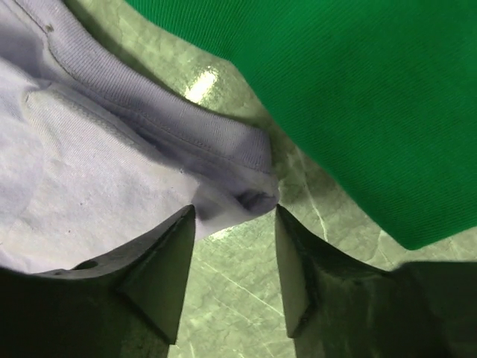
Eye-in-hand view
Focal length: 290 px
Does the direction the gripper faces take it within 0.03 meters of the cloth at (106, 153)? Answer in JSON.

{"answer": false}

How far away along the pointing direction is the cloth at (106, 153) from the gripper fingertips in metres? Answer in JSON.

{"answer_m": 0.023}

